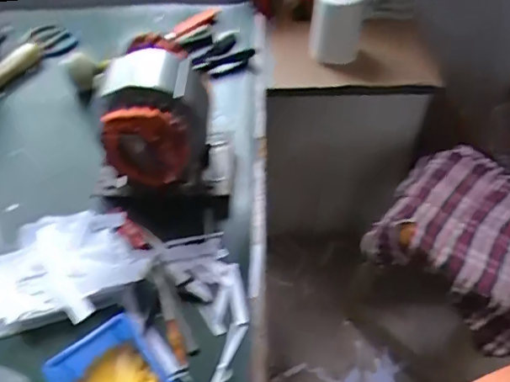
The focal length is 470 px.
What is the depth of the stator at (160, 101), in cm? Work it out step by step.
Edge pixels: (153, 34), (153, 186)
Physical span ≈ 19.9 cm
Span in the image = 186 - 34 = 152 px
Distance from the camera = focal length × physical span / span in the image = 470 × 19.9 / 152 = 61.5 cm
